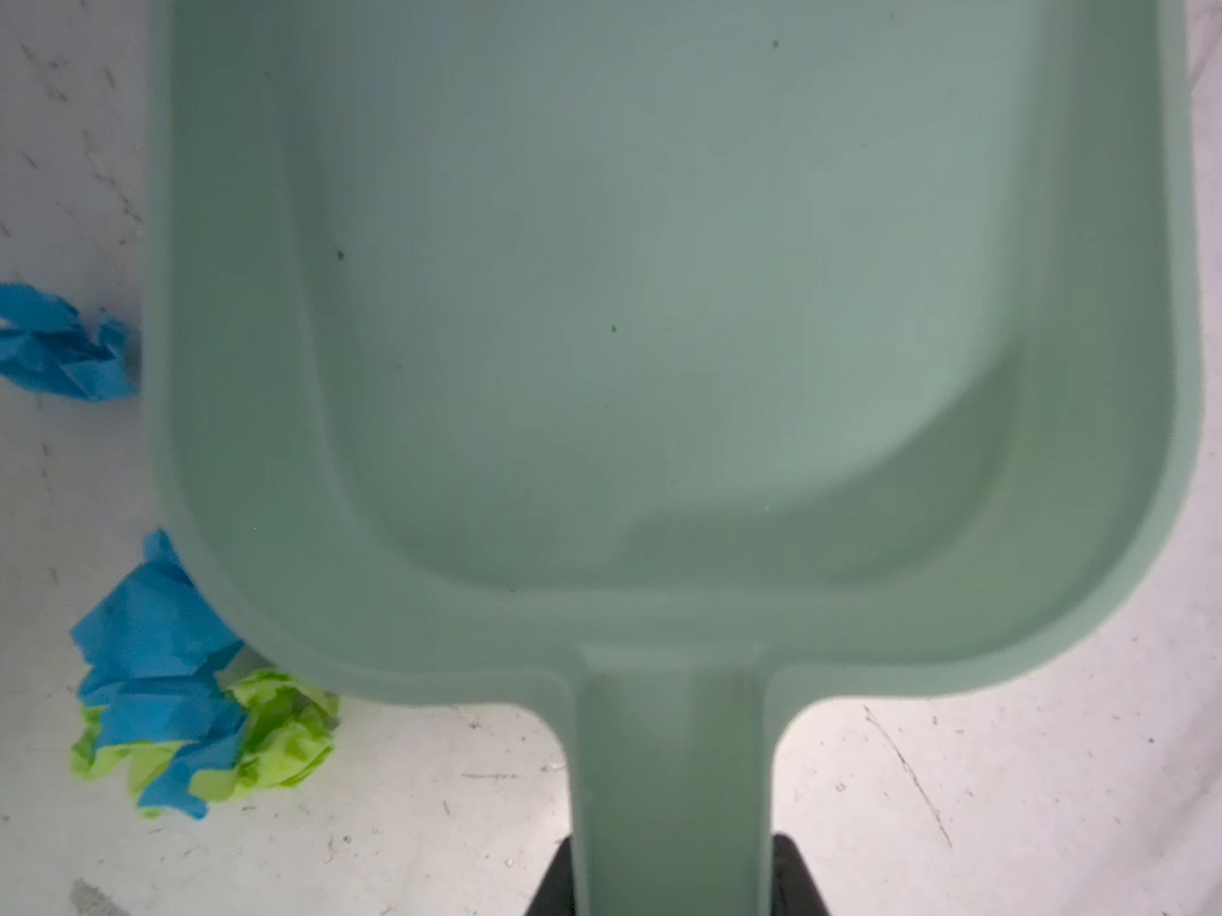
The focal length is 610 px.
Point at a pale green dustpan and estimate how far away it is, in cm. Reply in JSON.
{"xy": [674, 330], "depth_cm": 10.4}
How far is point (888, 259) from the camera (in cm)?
10.2
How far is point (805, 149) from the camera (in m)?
0.100
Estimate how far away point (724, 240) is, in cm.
10.2
